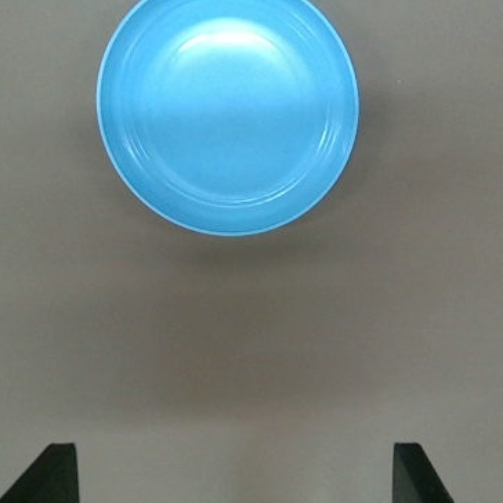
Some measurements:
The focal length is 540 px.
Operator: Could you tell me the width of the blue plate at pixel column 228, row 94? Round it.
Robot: 20 centimeters
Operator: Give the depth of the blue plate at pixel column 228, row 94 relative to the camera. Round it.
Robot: 42 centimeters
